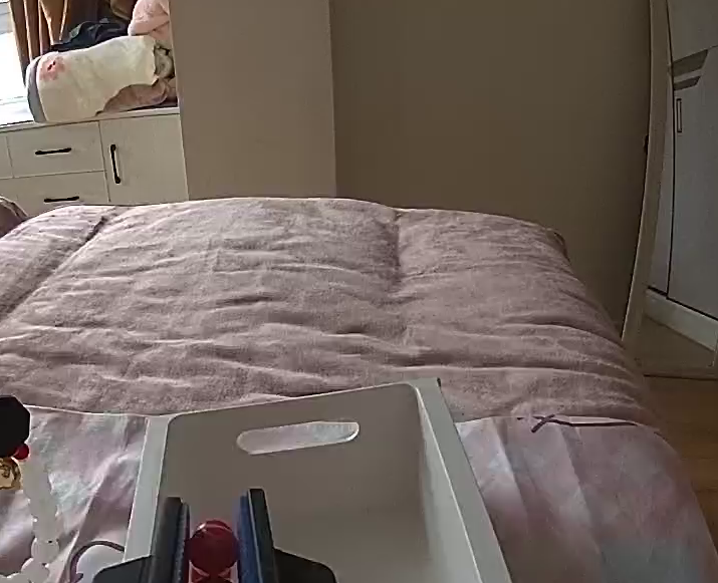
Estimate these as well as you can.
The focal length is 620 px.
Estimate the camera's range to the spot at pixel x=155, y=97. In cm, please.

176 centimetres.

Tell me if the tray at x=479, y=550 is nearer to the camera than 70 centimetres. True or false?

True.

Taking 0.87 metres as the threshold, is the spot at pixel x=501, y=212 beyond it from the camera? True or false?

True.

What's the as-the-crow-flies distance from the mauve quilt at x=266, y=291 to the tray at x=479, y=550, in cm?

50 centimetres.

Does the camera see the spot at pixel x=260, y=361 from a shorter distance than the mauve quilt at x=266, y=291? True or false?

True.

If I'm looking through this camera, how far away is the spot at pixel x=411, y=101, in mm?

1494 millimetres.

